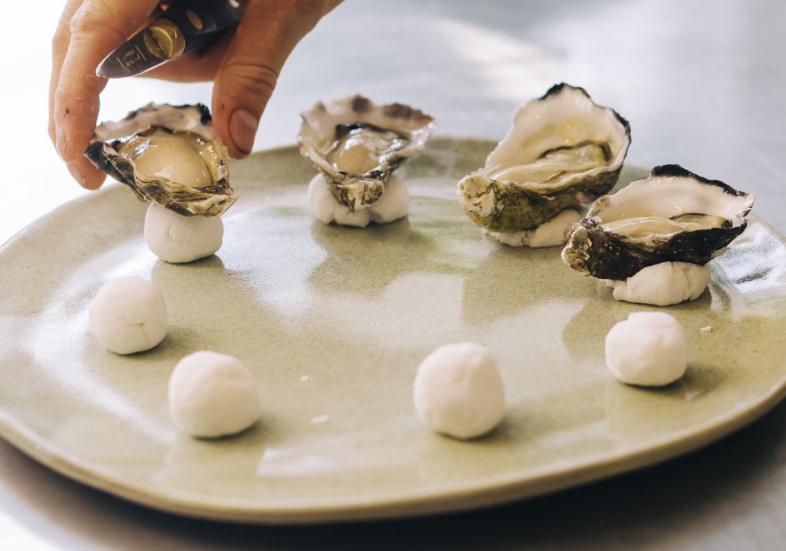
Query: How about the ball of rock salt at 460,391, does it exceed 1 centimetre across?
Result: yes
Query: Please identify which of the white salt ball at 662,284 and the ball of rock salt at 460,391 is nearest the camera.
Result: the ball of rock salt
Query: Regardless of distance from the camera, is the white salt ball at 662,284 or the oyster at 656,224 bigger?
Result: the oyster
